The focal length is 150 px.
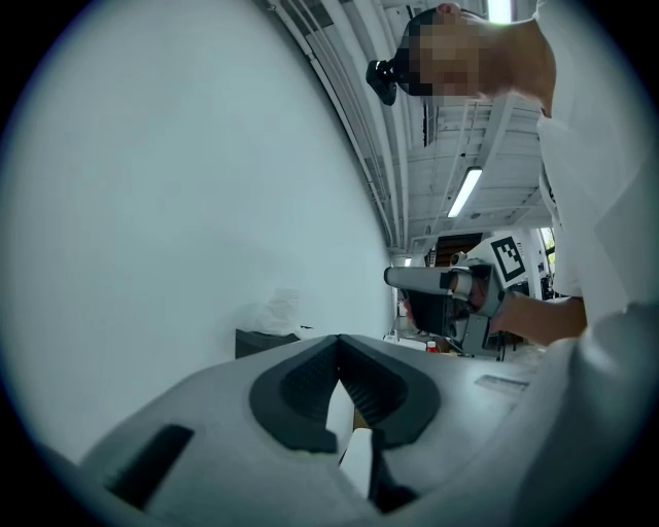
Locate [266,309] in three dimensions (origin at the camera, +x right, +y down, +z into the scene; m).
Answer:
(-0.164, 0.117, 0.362)

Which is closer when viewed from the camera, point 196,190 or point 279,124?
point 196,190

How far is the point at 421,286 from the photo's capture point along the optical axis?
0.16 m

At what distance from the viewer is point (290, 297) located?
1.130 ft

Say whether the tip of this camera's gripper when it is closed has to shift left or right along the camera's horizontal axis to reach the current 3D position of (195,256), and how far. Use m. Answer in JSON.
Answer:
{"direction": "left", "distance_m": 0.256}

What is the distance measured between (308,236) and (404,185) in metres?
1.78

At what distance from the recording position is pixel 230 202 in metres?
0.30

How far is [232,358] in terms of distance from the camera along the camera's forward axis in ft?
0.87

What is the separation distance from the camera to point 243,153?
32.6 cm

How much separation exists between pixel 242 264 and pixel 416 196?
2.99 m

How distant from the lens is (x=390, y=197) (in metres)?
2.13

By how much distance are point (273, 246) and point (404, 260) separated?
606.3cm

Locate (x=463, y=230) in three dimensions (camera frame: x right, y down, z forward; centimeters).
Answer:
(315.3, -78.0, 302.2)

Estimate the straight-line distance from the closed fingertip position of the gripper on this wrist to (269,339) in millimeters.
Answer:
219

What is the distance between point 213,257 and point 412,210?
11.280ft

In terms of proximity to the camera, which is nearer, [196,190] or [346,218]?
[196,190]

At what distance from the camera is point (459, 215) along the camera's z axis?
8.645 feet

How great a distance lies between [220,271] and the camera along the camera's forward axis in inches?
10.85

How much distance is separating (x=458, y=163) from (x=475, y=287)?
2.59 metres

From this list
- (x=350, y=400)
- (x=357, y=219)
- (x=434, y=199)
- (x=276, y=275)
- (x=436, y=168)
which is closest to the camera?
(x=276, y=275)

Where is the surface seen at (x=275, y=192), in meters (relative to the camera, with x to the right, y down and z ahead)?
(-0.173, -0.215, 0.439)

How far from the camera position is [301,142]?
1.927 ft

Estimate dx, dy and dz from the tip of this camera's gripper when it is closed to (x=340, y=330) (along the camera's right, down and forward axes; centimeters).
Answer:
(3.8, 31.9, 69.3)

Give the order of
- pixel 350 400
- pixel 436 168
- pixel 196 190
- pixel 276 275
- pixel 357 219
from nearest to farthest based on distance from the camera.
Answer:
pixel 196 190
pixel 276 275
pixel 350 400
pixel 357 219
pixel 436 168

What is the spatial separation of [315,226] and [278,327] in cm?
45.5

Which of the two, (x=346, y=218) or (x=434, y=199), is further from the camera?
(x=434, y=199)

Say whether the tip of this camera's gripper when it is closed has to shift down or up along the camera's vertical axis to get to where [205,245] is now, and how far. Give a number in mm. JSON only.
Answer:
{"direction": "up", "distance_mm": 86}
